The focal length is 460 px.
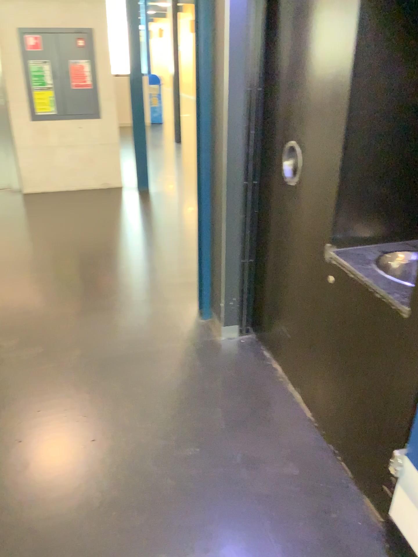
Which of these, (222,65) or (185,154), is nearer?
(222,65)

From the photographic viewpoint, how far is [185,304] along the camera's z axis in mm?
3152

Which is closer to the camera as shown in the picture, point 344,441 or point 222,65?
point 344,441

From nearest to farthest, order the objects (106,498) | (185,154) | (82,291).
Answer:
(106,498), (185,154), (82,291)

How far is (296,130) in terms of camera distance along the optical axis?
204 centimetres

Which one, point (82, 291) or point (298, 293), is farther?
point (82, 291)

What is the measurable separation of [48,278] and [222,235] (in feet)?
5.32

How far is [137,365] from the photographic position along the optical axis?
2549mm

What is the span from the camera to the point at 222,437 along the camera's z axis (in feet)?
6.80

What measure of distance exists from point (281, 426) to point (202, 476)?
454 millimetres

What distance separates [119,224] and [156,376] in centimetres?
243

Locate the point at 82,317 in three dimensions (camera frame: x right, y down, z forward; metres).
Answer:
(-0.81, 0.29, 3.00)

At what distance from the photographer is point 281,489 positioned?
1.82 metres

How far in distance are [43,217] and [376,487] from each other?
409cm

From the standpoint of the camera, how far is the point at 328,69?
1665mm

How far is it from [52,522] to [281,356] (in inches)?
51.4

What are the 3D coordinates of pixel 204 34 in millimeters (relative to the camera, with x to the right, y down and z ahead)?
(-16, -1107, 2162)

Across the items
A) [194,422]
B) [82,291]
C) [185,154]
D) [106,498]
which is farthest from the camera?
[82,291]

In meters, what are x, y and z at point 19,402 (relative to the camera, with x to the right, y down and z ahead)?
(-0.92, 0.64, 2.27)

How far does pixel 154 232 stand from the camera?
4.36 m

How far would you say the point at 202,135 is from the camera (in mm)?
2363

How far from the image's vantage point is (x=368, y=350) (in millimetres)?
1663

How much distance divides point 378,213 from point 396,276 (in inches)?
12.7
